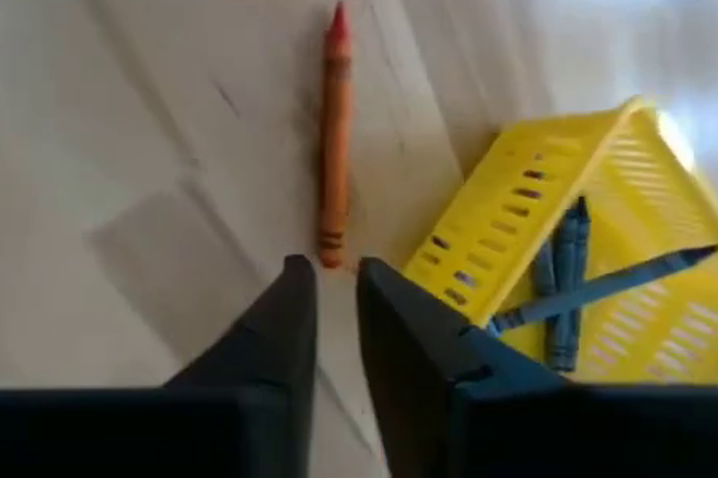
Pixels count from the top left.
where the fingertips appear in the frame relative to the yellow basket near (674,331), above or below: above
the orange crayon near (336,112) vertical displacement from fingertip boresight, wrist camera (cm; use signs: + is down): -1.8
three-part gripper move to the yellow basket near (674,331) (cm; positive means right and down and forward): 16.9, 9.2, 10.9
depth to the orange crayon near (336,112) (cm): 18.1
